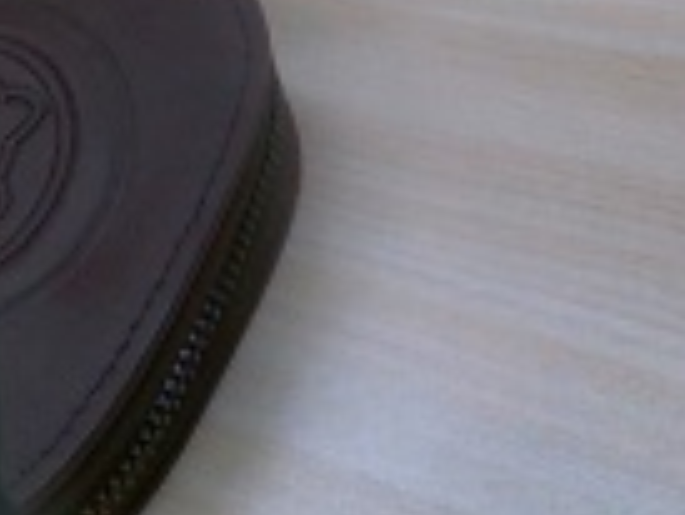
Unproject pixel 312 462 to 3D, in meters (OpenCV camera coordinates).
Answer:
(-0.004, 0.029, 0.154)

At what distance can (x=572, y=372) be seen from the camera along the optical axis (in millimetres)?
153

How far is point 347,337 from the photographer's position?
163mm

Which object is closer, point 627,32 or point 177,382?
point 177,382

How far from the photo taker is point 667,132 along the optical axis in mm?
169

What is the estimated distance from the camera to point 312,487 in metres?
0.152

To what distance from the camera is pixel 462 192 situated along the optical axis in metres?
0.172

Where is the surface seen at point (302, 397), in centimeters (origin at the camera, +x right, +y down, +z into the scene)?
(-0.6, 2.1, 16.0)

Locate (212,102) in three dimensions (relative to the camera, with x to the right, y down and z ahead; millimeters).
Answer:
(-19, -22, 157)

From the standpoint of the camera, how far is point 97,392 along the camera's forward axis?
0.449 ft

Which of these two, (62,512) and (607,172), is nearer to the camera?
(62,512)

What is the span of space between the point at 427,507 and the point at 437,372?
2.0 centimetres

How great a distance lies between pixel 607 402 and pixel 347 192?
54 millimetres

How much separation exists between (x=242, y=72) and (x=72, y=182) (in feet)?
0.096

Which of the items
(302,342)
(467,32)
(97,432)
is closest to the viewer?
(97,432)

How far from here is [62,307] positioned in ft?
0.471

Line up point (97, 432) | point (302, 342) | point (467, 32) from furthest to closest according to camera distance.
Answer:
point (467, 32), point (302, 342), point (97, 432)

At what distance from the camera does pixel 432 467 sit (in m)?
0.150

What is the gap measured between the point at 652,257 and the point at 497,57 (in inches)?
1.80

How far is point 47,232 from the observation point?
151 mm

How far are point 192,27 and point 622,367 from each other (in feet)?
0.264

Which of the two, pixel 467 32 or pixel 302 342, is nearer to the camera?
pixel 302 342
